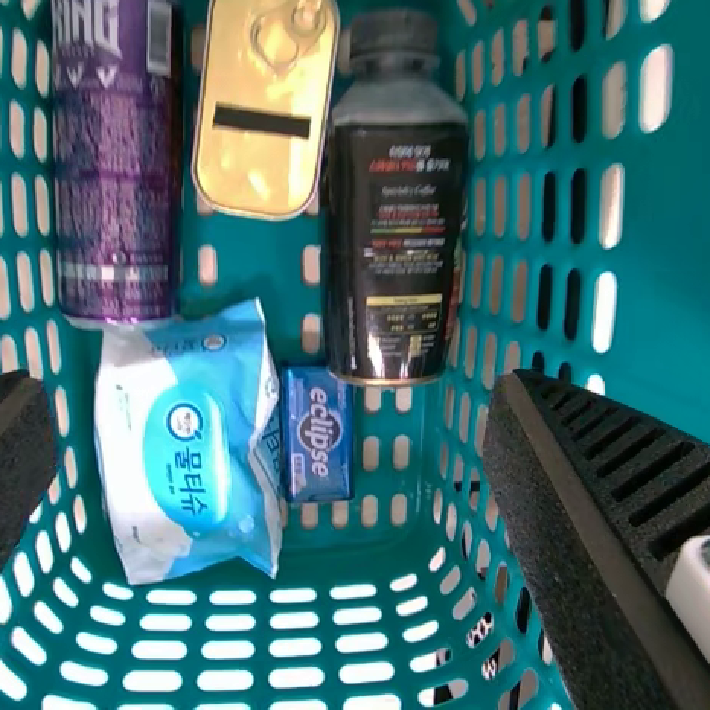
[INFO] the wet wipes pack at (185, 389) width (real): 93 mm
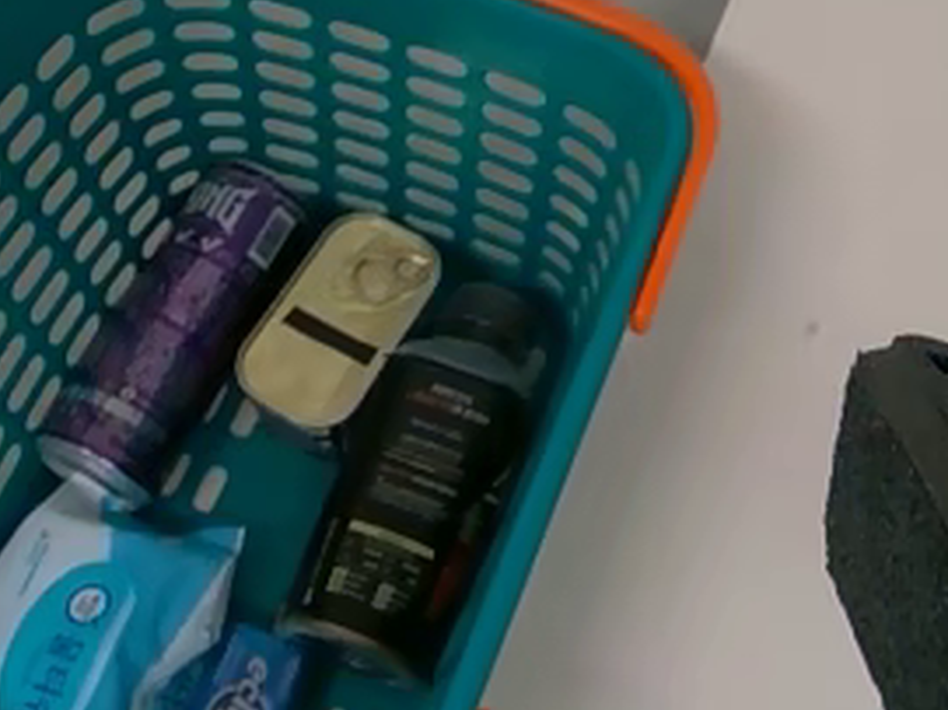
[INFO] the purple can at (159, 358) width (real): 54 mm
